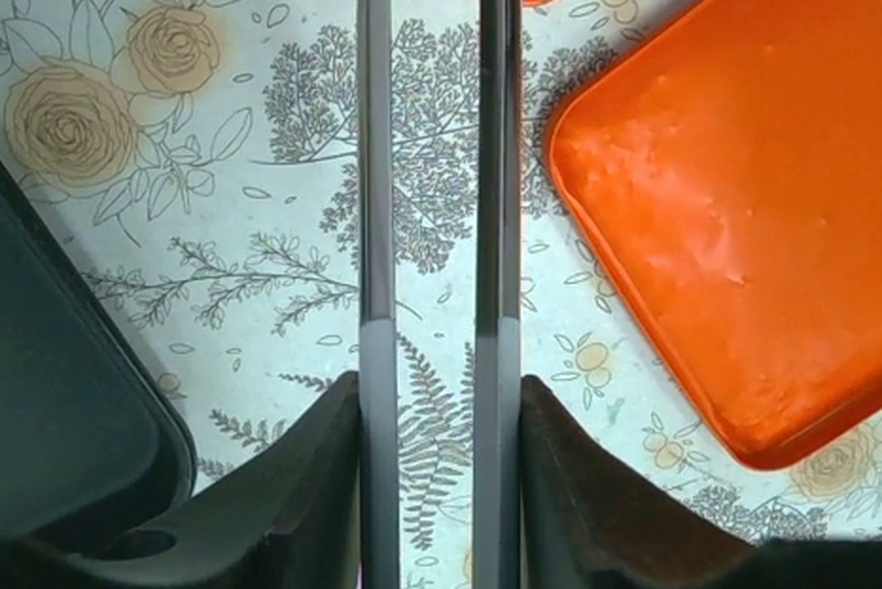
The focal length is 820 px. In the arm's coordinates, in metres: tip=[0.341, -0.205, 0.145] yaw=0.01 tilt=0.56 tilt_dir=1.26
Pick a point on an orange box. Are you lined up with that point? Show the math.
Orange box: pixel (837, 165)
Where the gripper would land: (371, 205)
Offset right in the image ~ 0.170 m
Offset up in the image ~ 0.008 m
Image right, in the arm's axes = (cos(yaw), sin(yaw)) = (cos(0.01), sin(0.01)) = (1.000, 0.010)
Image up, in the arm's axes = (-sin(yaw), cos(yaw)) = (-0.010, 1.000)
Move = offset right * image right + offset up * image up = 0.170 * (1.000, 0.010) + 0.008 * (-0.010, 1.000) = (0.170, 0.010) m
New position = tip + move = (0.341, -0.205) + (0.170, 0.010) = (0.511, -0.195) m
Length of the move = sqrt(0.170**2 + 0.010**2) = 0.170 m
Lined up (within 0.02 m)? 0.170 >= 0.02, so no
